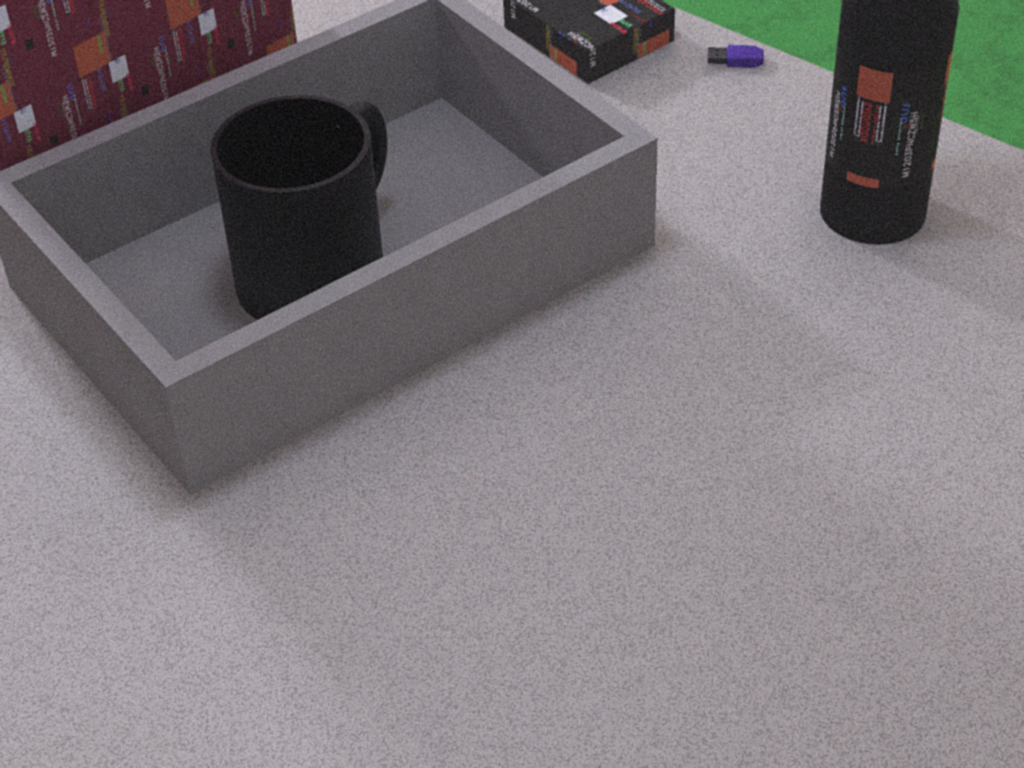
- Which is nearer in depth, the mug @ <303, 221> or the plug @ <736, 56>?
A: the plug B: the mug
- B
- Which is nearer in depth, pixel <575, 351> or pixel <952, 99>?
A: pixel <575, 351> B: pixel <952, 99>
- A
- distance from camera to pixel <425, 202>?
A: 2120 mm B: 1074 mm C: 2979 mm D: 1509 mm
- B
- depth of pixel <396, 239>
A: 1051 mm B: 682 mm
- A
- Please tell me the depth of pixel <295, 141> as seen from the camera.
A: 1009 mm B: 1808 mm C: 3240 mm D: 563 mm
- A
